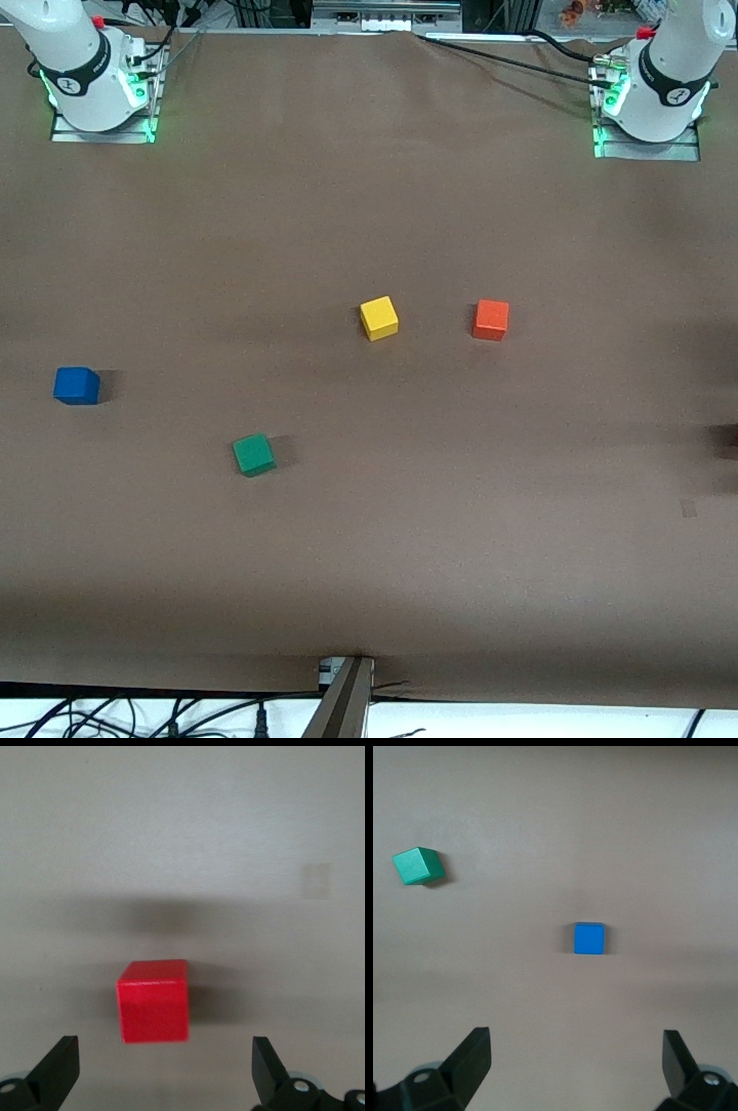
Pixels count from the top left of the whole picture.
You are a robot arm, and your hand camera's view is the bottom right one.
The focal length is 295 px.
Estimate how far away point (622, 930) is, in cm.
54.3
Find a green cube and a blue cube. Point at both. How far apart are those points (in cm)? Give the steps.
Green cube: pixel (419, 867), depth ≈ 47.6 cm
Blue cube: pixel (588, 938), depth ≈ 49.6 cm
Offset in the image plane ≈ 30.0 cm
Depth offset = 49.6 - 47.6 = 2.0 cm
Distance = sqrt(offset in the image plane^2 + depth offset^2) = sqrt(30.0^2 + 2.0^2) = 30.1 cm
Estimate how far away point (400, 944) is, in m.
0.55
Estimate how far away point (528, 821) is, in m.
0.51
